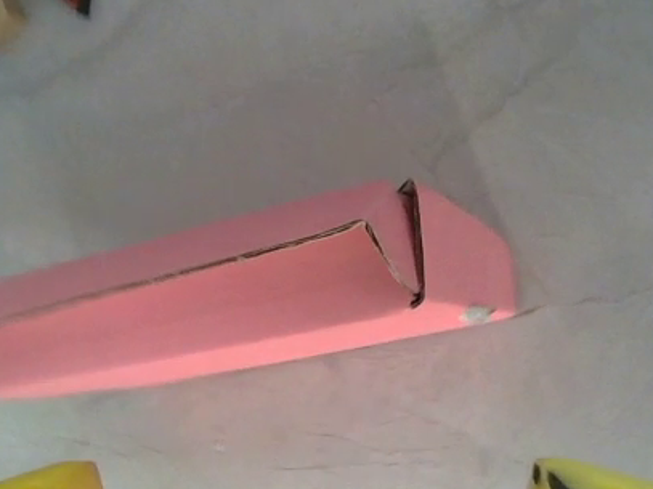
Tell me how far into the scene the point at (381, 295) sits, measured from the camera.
I'd estimate 13.9 centimeters.
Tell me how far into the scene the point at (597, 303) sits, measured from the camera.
I'd estimate 24.2 centimeters.
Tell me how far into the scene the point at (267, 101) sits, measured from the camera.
I'd estimate 30.3 centimeters.
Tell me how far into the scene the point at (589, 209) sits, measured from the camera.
I'd estimate 24.5 centimeters.
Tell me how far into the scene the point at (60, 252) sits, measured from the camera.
I'd estimate 35.4 centimeters.
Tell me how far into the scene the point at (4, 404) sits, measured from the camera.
I'd estimate 36.9 centimeters.
